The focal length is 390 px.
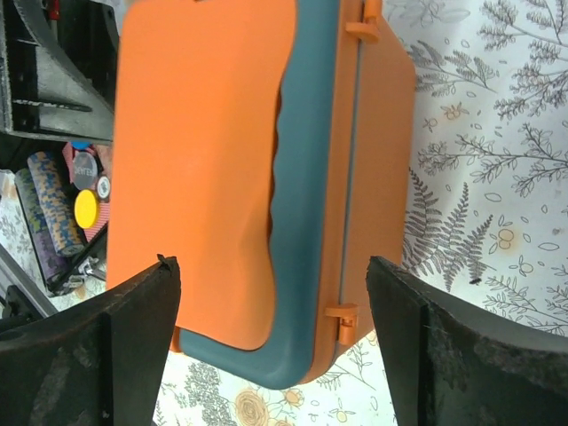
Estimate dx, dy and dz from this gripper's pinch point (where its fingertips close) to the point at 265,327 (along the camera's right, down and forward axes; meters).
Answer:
(-0.004, 0.033, 0.026)

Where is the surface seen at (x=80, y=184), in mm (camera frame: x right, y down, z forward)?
(-269, -38, 498)

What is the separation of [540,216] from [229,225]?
20.3 cm

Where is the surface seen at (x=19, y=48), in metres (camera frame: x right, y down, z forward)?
(-0.176, -0.109, 0.249)

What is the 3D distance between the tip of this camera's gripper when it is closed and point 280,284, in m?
0.026

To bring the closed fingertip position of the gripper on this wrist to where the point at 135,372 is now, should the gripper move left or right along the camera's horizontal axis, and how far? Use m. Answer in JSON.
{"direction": "left", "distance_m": 0.036}

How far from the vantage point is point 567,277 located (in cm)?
24.2

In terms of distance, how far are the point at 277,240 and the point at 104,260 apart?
0.388 metres

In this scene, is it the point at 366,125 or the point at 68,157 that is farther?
the point at 68,157

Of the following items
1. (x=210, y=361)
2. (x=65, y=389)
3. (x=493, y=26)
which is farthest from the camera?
(x=493, y=26)

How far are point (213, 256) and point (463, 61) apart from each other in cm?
22.6

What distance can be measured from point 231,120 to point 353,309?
0.107 metres

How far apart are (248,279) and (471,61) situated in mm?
224

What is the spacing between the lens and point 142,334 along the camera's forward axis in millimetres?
106

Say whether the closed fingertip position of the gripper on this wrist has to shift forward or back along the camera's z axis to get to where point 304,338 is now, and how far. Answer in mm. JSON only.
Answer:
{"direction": "forward", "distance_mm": 20}

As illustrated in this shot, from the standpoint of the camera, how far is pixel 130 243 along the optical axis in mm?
229

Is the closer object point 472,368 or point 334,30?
point 472,368

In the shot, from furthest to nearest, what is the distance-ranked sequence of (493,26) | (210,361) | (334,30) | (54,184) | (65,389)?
(54,184), (493,26), (210,361), (334,30), (65,389)

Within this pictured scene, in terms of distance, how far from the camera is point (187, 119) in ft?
0.668

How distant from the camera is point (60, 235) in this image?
0.486 metres

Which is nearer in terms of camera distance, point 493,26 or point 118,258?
point 118,258

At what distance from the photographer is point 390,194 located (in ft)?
0.820

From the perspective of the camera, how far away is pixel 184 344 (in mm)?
204

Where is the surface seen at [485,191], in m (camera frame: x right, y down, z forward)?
(0.139, -0.015, 0.268)

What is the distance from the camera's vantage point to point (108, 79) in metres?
0.343

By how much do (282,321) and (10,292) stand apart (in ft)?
2.175

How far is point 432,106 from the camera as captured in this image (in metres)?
0.288
